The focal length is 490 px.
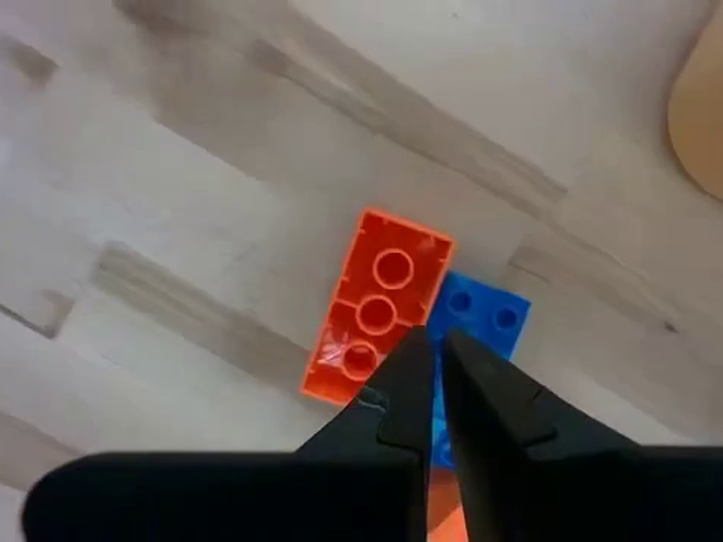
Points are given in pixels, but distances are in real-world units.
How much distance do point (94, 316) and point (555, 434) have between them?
0.570 feet

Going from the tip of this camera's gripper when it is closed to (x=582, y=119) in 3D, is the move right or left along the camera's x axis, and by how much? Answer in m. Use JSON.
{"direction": "right", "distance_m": 0.062}

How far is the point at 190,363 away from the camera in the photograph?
7.30 inches

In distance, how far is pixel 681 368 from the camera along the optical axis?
18.0 cm

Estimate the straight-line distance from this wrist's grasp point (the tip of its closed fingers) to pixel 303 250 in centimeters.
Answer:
8.6

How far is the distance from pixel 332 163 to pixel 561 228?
88 mm

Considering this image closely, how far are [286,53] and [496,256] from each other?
0.104 m

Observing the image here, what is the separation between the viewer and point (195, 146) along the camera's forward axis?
17.8cm

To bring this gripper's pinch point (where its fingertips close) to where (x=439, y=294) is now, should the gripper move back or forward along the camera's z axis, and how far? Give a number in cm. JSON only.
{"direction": "forward", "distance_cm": 5.1}

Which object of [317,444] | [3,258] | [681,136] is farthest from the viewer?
[3,258]

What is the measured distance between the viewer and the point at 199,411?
0.187 metres

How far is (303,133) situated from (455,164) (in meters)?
0.056

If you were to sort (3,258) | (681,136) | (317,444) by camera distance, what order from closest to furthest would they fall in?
(317,444)
(681,136)
(3,258)

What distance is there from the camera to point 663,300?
17.8cm

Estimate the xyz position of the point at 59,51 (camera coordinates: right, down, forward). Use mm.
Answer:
(-104, -76, 176)

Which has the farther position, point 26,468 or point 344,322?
point 26,468

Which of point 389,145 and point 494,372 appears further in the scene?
point 389,145

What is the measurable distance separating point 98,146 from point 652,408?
0.750ft

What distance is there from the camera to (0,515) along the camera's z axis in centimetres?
19.2

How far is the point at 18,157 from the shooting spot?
180 millimetres

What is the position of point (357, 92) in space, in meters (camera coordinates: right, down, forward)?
(-0.001, -0.064, 0.175)

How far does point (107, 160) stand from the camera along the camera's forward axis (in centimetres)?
17.9

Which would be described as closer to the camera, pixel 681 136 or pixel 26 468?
pixel 681 136

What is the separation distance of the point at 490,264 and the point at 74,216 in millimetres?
151

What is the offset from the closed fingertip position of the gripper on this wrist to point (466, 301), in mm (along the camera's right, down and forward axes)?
(16, -8, 53)

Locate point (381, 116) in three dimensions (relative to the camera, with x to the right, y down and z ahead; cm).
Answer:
(0.8, -5.5, 17.5)

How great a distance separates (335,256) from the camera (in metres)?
0.180
